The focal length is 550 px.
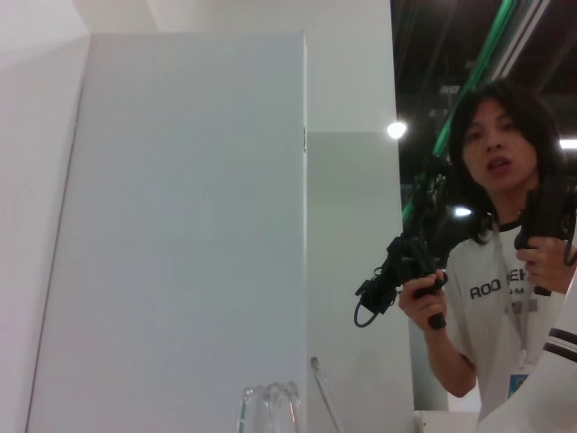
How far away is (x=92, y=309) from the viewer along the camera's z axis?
818 millimetres

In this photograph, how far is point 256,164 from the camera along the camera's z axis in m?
0.905

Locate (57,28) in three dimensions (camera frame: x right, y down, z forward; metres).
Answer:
(-0.357, -0.303, 0.879)

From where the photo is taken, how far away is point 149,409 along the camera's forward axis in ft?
2.518

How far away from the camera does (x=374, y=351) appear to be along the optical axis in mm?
1787

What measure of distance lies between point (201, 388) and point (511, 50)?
3.515 metres

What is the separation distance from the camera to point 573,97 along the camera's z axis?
475.8cm

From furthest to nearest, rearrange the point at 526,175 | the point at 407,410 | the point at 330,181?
the point at 330,181 → the point at 407,410 → the point at 526,175

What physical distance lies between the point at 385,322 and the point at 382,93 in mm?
929

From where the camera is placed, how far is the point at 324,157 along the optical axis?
206.1 cm

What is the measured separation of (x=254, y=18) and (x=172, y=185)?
5.520ft

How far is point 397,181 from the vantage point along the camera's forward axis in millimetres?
2027

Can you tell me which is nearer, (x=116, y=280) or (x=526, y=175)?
(x=116, y=280)

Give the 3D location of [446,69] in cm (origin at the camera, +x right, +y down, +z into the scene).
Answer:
(141.0, -129.5, 475.9)

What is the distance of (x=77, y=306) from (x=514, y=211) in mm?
861

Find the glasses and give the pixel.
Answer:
[267, 404]

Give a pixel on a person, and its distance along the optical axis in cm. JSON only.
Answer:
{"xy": [500, 270], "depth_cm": 112.6}

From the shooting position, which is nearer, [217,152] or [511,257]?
[217,152]

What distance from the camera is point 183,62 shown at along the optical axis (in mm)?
976
